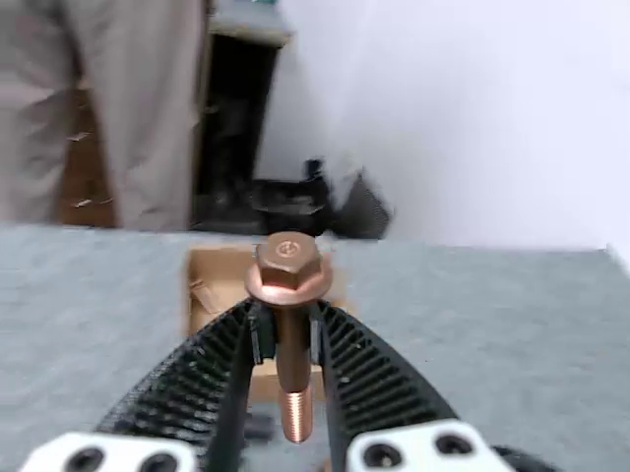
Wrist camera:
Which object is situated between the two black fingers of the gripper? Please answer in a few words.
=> A copper-coloured flanged bolt.
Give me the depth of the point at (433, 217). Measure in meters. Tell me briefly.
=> Roughly 1.249 metres.
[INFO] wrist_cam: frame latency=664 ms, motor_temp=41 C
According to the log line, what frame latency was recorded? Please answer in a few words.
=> 664 ms
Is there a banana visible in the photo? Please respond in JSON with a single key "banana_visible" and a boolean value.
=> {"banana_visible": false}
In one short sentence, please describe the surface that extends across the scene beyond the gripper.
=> It is a flat, grey surface with a slightly mottled look.
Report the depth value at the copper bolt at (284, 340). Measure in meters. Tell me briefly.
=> Looks like 0.129 metres.
